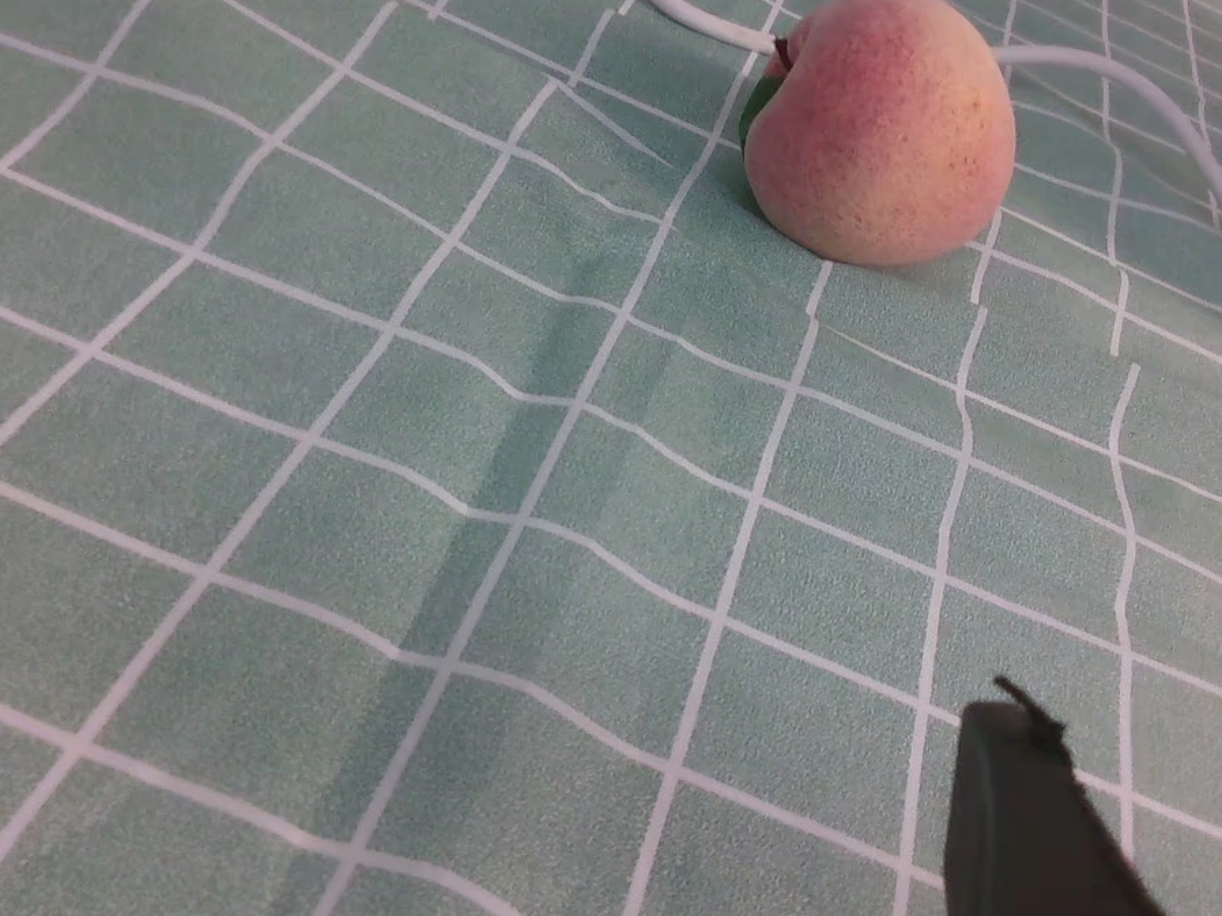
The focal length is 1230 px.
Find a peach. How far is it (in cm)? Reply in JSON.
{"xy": [877, 140], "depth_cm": 32.6}
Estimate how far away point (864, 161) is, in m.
0.33
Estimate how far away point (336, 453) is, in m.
0.24
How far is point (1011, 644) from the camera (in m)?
0.28
